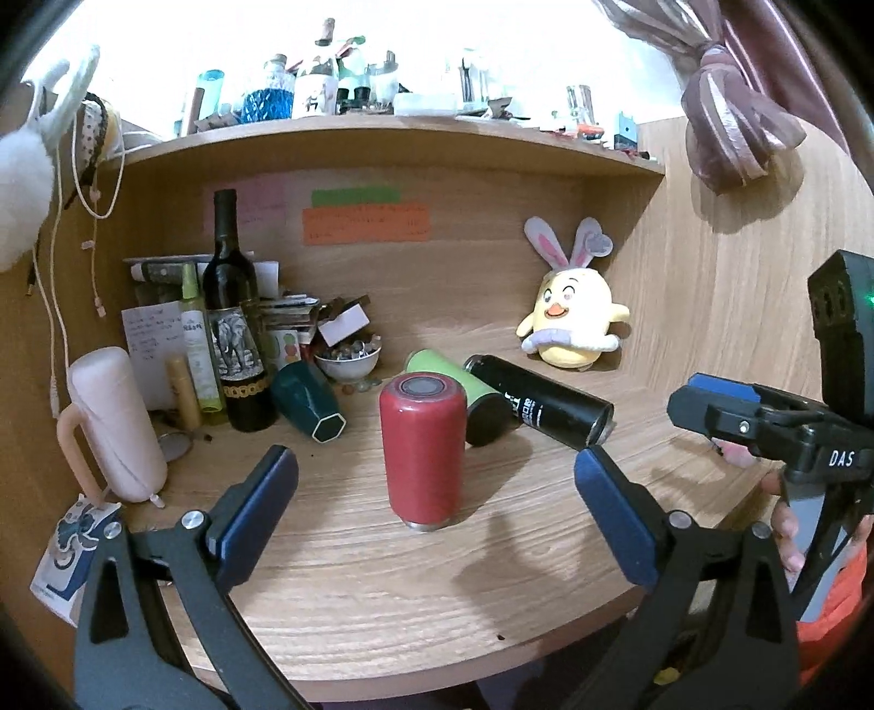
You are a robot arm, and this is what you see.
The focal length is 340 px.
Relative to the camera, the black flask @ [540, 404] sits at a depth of 371 mm.
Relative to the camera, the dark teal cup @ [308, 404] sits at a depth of 358 mm.
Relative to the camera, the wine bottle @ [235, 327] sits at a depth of 331 mm.
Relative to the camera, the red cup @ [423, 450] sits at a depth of 215 mm.
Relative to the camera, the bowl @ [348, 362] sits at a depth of 476 mm.
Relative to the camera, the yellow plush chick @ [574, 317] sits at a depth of 516 mm.
